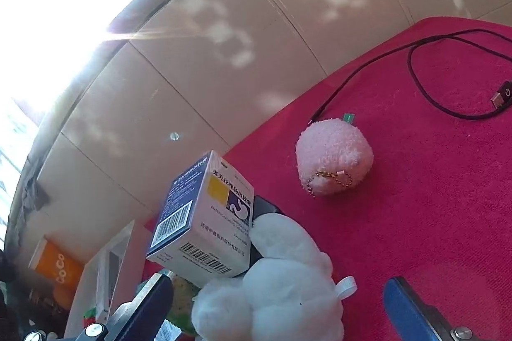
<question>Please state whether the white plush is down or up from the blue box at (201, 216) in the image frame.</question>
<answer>down</answer>
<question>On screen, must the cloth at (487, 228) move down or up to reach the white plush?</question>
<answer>down</answer>
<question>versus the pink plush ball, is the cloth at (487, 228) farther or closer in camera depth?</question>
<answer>closer</answer>
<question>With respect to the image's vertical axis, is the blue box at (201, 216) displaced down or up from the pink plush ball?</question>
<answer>down</answer>
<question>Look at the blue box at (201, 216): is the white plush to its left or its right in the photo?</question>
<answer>right</answer>
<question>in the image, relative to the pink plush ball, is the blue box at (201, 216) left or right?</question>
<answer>left</answer>
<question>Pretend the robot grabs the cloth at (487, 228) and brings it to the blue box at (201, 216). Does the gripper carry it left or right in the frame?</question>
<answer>left</answer>
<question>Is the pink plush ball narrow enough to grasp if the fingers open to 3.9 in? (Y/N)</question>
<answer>Y</answer>
